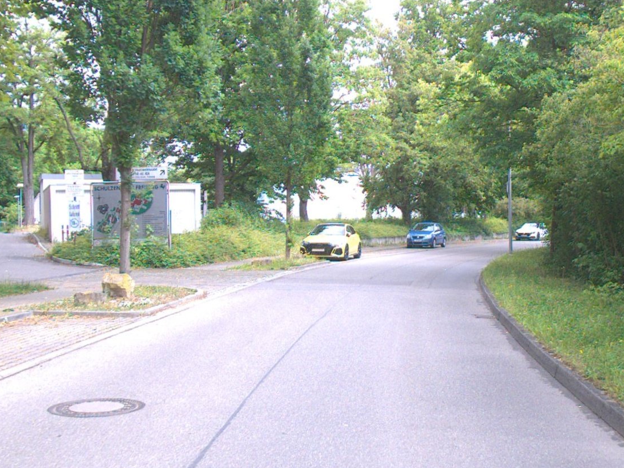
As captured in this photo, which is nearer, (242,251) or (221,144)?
(242,251)

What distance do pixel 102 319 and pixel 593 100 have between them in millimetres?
9200

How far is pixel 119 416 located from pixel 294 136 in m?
24.3

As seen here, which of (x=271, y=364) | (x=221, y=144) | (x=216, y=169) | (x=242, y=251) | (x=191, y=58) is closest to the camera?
(x=271, y=364)

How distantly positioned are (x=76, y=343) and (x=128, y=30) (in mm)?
7100

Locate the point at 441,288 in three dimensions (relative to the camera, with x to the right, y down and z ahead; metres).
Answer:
(3.21, 1.29, 22.53)

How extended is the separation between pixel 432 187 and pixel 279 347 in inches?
2396

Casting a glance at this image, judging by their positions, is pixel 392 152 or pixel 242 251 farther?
pixel 392 152

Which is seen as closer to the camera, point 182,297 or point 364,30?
point 182,297

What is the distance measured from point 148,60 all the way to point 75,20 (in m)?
1.44

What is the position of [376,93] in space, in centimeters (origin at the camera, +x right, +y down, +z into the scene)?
(360, -757, 5131)

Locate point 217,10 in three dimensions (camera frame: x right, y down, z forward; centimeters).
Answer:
(-183, -415, 1796)

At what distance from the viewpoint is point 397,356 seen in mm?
10888

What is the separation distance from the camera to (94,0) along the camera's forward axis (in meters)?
16.1

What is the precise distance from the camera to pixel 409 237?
53585mm

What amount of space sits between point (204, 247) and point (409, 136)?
28.4 m

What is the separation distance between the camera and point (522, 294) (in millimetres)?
17077

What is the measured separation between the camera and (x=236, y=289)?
69.7 ft

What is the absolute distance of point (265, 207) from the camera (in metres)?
53.0

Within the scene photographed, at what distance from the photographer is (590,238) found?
1928 cm

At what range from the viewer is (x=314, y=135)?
31.8 meters

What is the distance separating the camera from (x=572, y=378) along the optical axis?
8.78 m

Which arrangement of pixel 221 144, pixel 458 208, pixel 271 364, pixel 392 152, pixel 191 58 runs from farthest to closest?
pixel 458 208, pixel 392 152, pixel 221 144, pixel 191 58, pixel 271 364
